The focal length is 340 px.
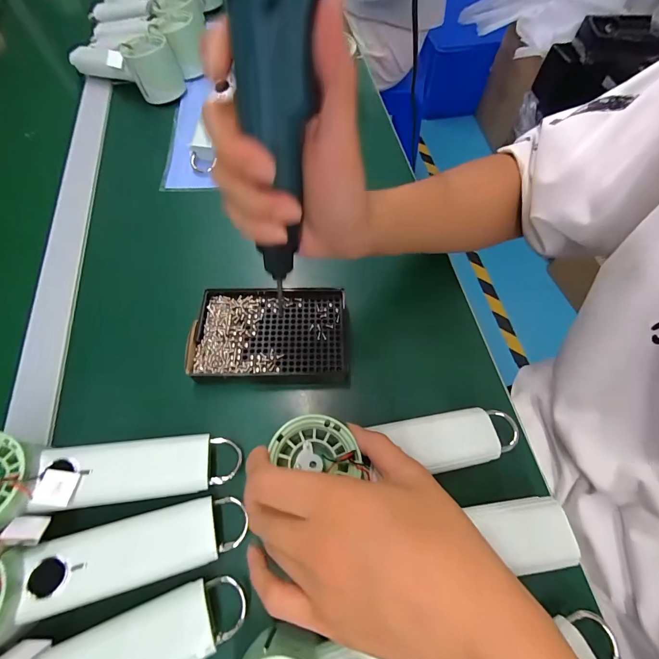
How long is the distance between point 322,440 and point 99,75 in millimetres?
629

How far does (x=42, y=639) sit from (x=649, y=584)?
431 millimetres

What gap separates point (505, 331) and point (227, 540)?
3.602 ft

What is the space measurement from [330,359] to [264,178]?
0.170 metres

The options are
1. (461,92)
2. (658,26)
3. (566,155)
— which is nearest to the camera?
(566,155)

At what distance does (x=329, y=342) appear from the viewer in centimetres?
31.4

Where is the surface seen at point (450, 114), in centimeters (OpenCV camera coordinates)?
(57.0, -100.8, 158.3)

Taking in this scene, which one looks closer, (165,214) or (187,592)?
(187,592)

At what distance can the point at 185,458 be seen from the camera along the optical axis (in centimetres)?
25.9

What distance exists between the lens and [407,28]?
79.9cm

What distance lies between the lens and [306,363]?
0.304 m

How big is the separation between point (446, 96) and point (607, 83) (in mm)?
753

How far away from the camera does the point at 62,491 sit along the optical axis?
0.751 ft

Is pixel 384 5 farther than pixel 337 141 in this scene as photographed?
Yes

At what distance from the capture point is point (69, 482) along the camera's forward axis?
0.233 meters

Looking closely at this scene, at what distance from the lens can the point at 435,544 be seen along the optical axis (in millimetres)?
159

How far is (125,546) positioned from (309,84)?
0.303m

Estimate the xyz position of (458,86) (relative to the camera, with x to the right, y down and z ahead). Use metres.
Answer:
(0.573, -1.078, 1.495)

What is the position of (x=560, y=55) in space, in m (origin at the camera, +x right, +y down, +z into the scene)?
(0.688, -0.815, 1.003)

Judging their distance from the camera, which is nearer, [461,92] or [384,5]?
[384,5]

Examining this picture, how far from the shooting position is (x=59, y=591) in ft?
0.688

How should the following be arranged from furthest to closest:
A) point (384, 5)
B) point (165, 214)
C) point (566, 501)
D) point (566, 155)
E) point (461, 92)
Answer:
point (461, 92)
point (384, 5)
point (165, 214)
point (566, 501)
point (566, 155)

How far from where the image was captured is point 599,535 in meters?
0.299
